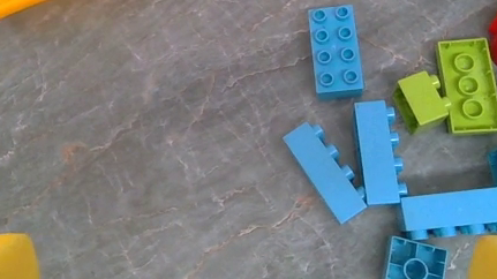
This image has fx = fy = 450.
If I want a cropped picture showing the blue brick near (316, 157) without the green brick near (465, 63), should I cut from the left or right side? right
Looking from the camera, on which side of the blue brick near (316, 157) would you fail to find the green brick near (465, 63), right or left? left
